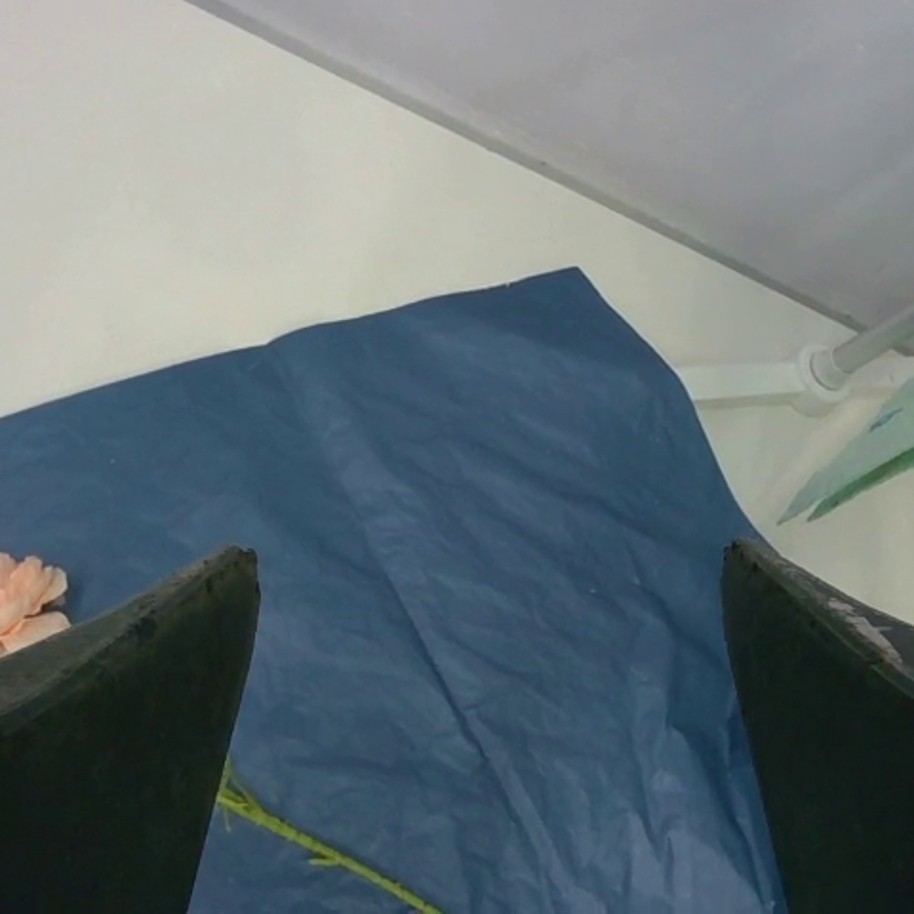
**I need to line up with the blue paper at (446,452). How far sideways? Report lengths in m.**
Something like 0.028 metres to the left.

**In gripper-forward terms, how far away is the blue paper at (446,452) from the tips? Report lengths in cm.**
26.5 centimetres from the fingertips.

